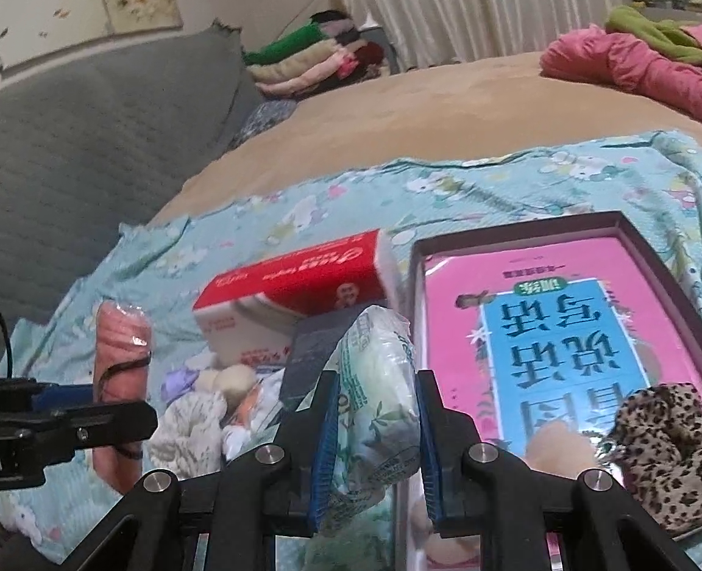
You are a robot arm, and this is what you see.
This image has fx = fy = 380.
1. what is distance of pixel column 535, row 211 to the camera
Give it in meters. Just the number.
0.408
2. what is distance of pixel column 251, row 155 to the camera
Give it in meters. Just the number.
1.046
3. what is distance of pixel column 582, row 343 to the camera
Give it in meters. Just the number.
0.243
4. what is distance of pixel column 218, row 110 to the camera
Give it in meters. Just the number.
1.373
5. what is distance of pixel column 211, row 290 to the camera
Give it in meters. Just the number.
0.338
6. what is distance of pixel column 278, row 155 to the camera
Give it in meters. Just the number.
0.937
